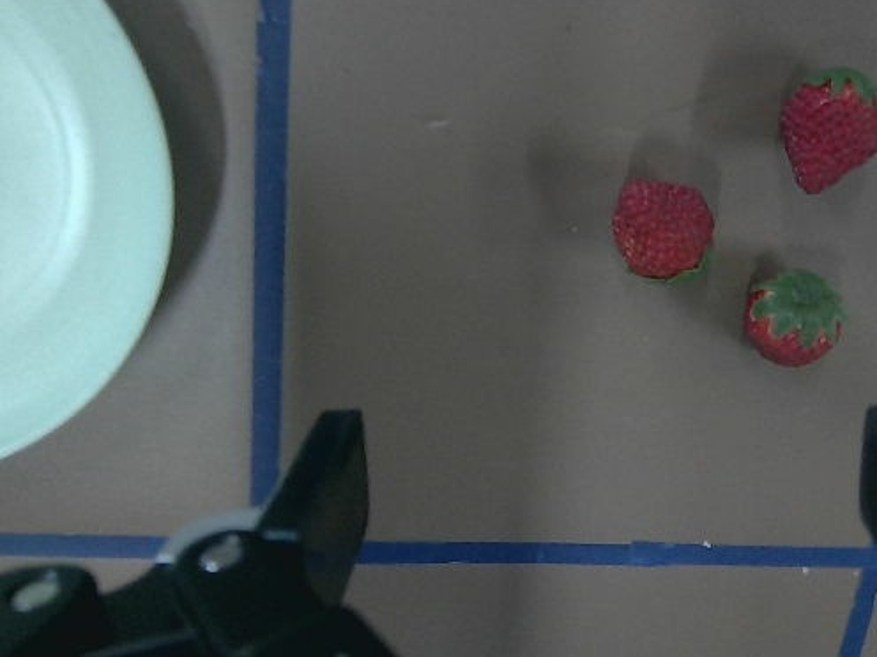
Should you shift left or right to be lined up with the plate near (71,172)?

left

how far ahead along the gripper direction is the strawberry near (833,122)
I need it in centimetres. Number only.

10.1

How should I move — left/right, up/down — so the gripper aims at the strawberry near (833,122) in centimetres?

right 7.0 / up 5.2

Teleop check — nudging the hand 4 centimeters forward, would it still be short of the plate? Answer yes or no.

yes

